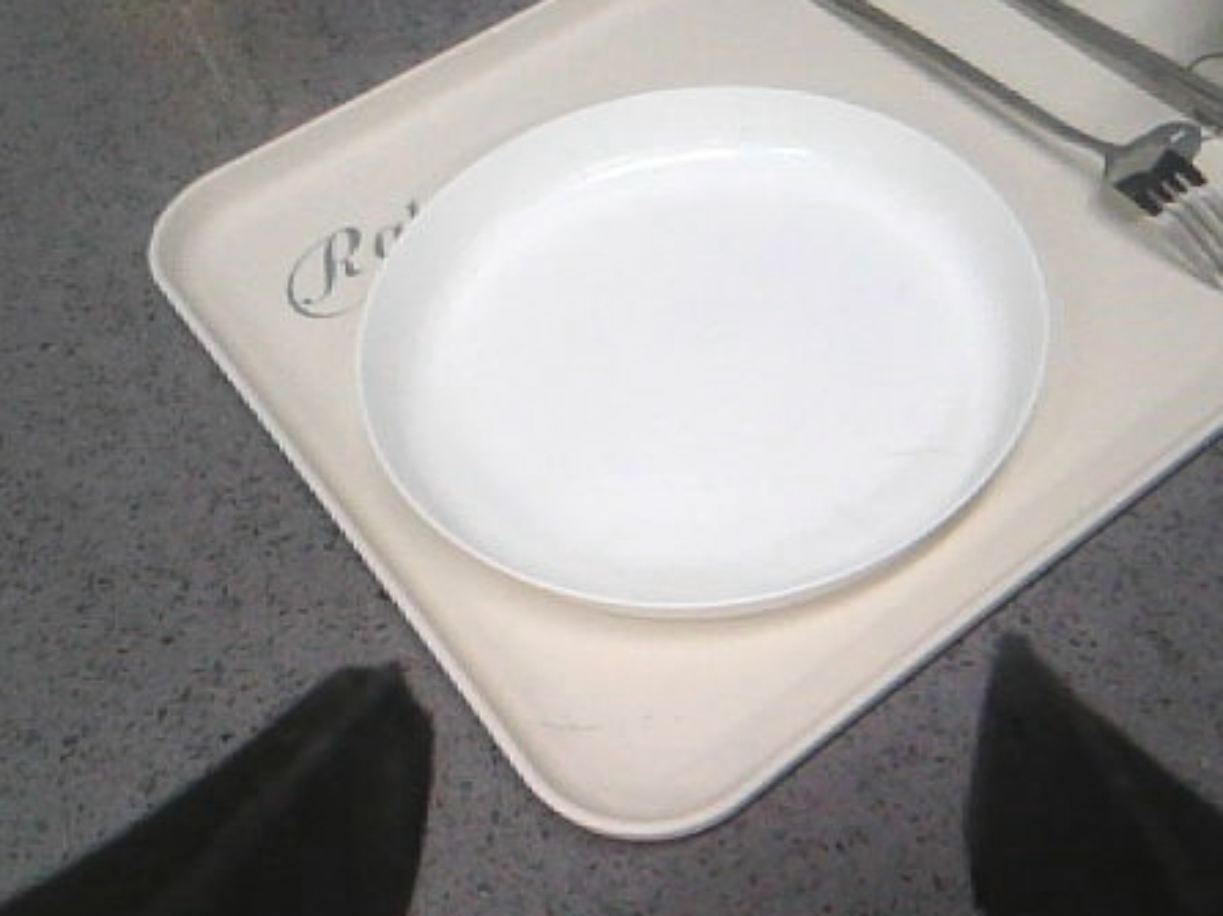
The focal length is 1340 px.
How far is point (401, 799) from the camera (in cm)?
11.1
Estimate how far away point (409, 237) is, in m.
0.387
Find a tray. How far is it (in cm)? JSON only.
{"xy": [645, 725], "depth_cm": 31.2}
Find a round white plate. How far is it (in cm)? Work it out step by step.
Location: (706, 341)
Endpoints: (360, 351), (1043, 351)
Span in pixels = 1043 - 360 = 683 px
Actual span ≈ 18.3 cm
Depth = focal length · actual span / span in pixels = 1340 · 18.3 / 683 = 35.9 cm
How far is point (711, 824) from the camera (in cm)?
29.5
